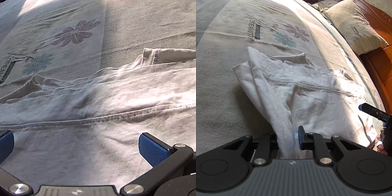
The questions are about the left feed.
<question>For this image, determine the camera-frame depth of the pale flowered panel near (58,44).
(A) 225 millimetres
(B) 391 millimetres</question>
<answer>B</answer>
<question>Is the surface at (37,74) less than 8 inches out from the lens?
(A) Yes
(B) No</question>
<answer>B</answer>
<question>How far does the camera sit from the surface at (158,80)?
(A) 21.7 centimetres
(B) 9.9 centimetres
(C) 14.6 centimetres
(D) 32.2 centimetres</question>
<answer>A</answer>
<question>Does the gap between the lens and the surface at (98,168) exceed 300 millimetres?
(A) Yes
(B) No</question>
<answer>B</answer>
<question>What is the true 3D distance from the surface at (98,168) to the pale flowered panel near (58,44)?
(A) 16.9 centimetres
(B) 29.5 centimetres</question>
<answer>B</answer>
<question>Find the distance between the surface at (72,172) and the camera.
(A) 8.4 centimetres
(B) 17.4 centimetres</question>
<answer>B</answer>
